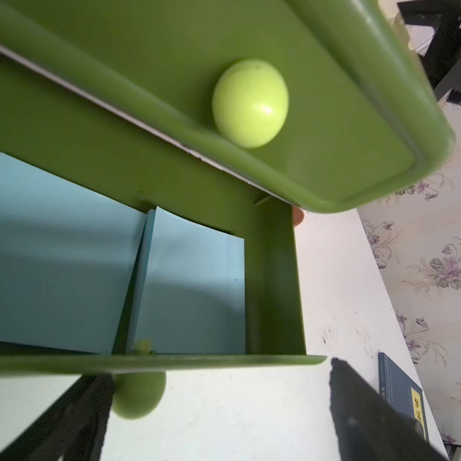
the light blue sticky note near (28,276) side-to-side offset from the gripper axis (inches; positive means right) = -4
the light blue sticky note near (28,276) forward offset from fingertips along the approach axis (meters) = 0.05
